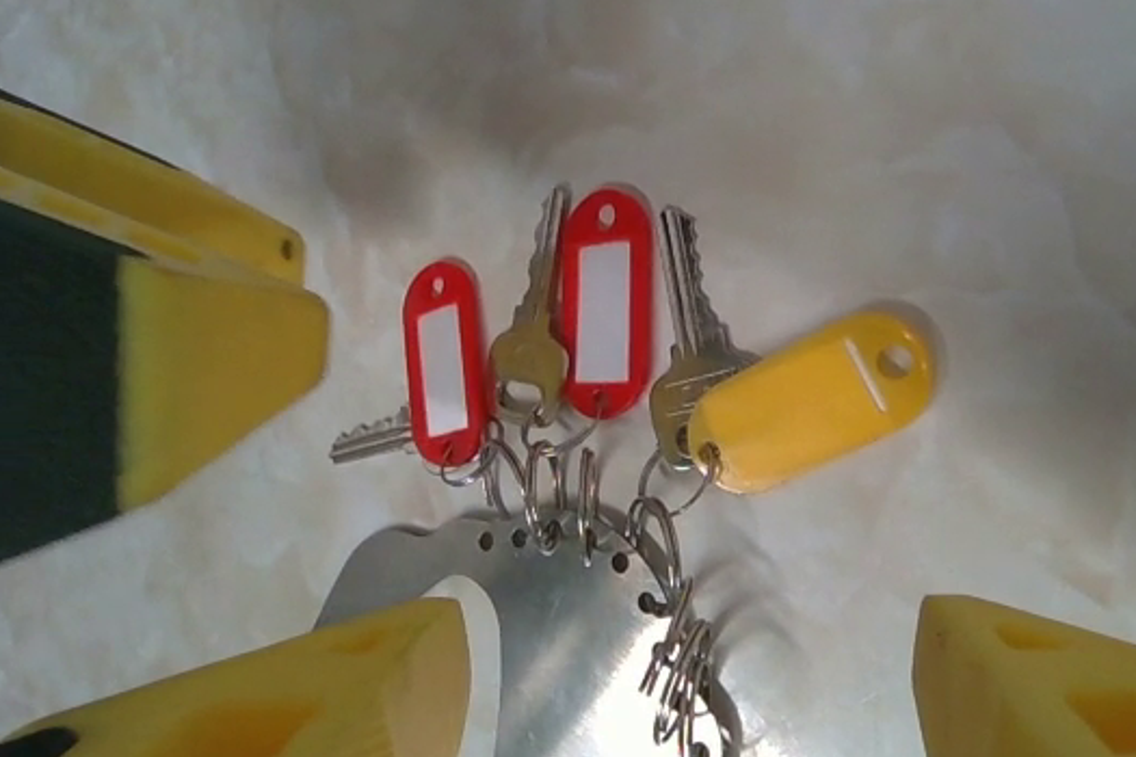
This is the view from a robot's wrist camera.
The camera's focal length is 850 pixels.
Question: In the camera view, does sliding the yellow-headed key seen at [855, 381] toward the silver key seen at [390, 435] mean moving it right or left?
Answer: Left

Question: Shifting the silver key seen at [390, 435] which way, right or left in the camera view, would widen the horizontal gap between it and the yellow-headed key seen at [855, 381]?
Answer: Left

